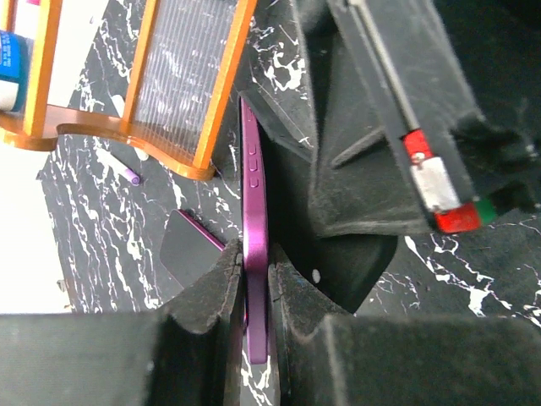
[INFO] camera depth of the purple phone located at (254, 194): 14 cm
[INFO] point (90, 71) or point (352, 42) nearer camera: point (352, 42)
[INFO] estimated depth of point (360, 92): 10 cm
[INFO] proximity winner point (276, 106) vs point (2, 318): point (2, 318)
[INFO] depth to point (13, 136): 26 cm
